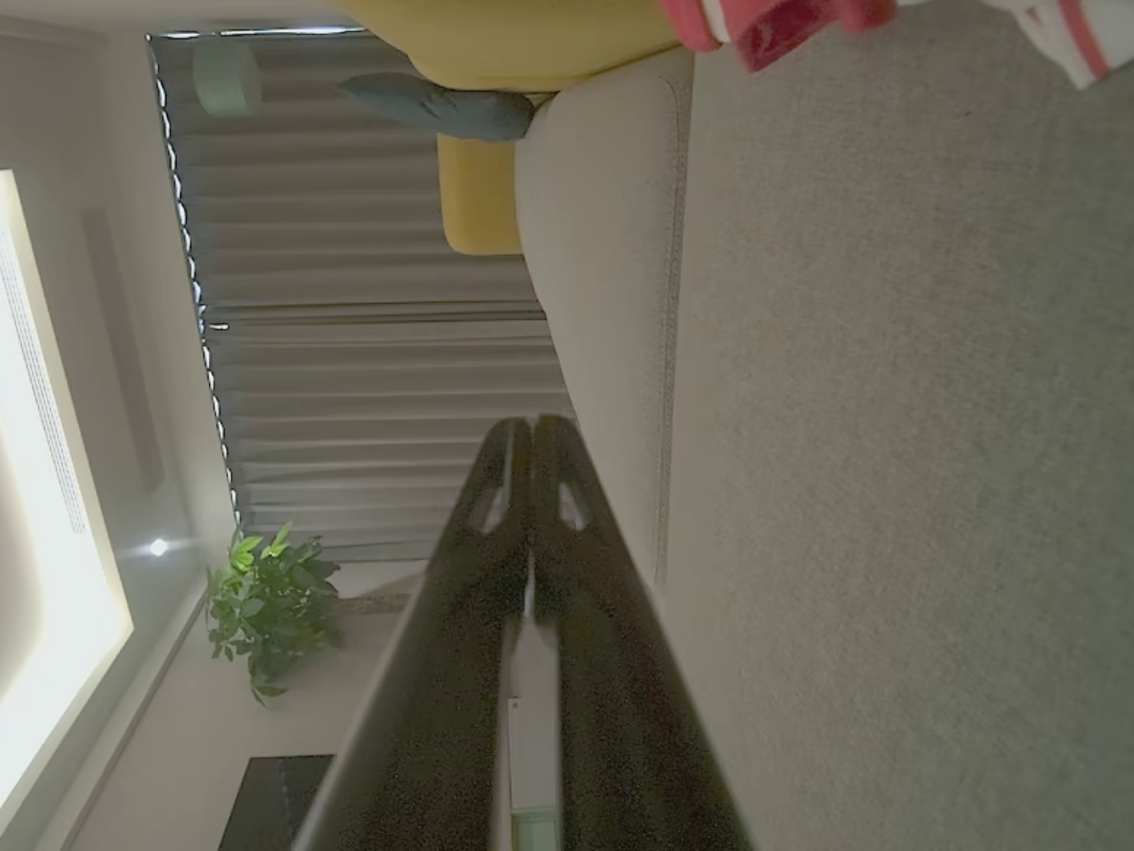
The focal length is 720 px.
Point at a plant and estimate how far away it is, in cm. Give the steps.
Location: (268, 592)
Opposite edges: (208, 619), (332, 609)
Apparent span = √((332 - 208)² + (619 - 609)²) = 124 px
Real span ≈ 61.6 cm
Depth = focal length × real span / apparent span = 720 × 61.6 / 124 = 357.7 cm
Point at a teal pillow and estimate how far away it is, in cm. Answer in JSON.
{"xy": [430, 110], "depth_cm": 182.4}
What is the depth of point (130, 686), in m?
3.522
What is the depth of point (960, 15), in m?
0.165
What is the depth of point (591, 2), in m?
0.539
